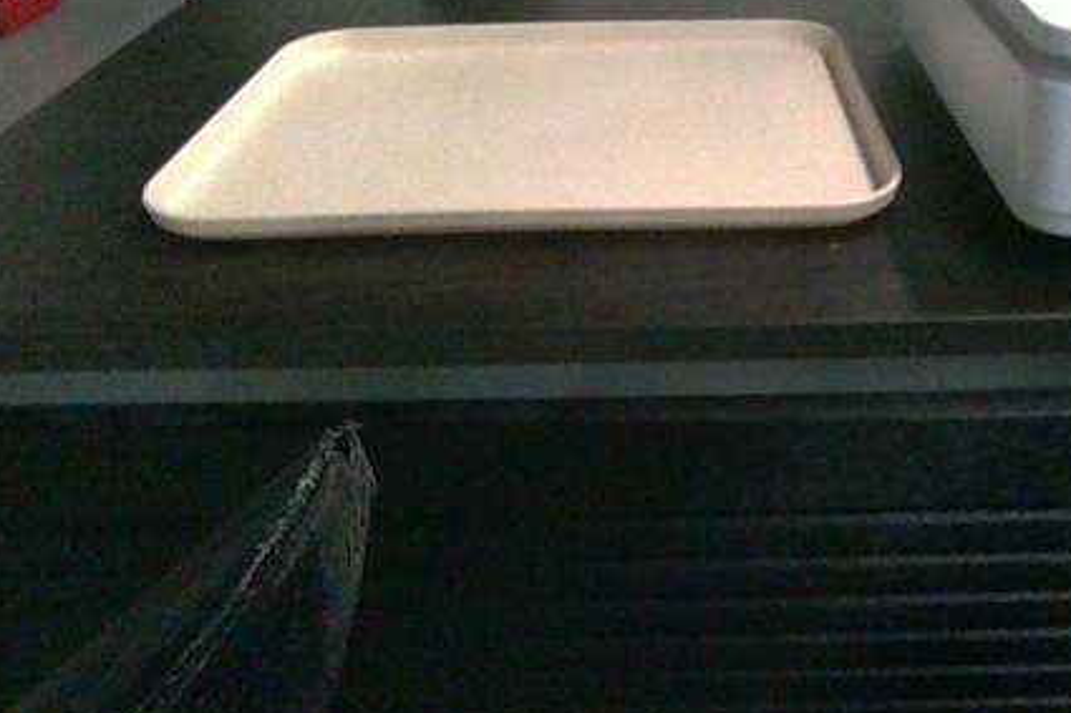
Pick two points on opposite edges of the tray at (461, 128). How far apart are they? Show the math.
Actual size ≈ 30.5 cm
Edge pixels: (196, 134), (881, 121)
Apparent size = √((881 - 196)² + (134 - 121)²) = 685 px
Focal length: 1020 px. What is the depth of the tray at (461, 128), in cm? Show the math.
Distance = focal length · actual size / apparent size = 1020 · 30.5 / 685 = 45.4 cm
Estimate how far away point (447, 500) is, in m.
0.36
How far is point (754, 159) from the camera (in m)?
0.44
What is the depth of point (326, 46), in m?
0.57
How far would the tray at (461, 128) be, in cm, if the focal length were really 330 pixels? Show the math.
Distance = focal length · actual size / apparent size = 330 · 30.5 / 685 = 14.7 cm
